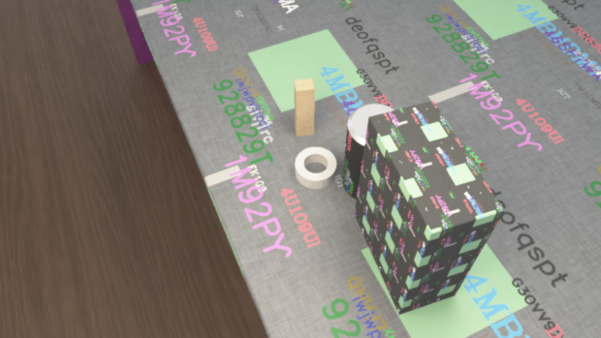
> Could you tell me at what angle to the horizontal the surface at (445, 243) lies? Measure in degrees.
90 deg.
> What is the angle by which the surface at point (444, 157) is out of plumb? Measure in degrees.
90 deg.
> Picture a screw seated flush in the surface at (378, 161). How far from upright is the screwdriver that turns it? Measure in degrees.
90 deg.
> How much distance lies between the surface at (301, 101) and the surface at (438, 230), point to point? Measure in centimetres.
30cm.
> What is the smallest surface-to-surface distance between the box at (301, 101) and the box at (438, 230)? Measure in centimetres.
14cm.
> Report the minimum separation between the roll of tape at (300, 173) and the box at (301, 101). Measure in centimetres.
4cm.
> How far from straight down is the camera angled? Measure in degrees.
35 deg.
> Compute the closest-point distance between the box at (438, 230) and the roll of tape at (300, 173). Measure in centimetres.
5cm.
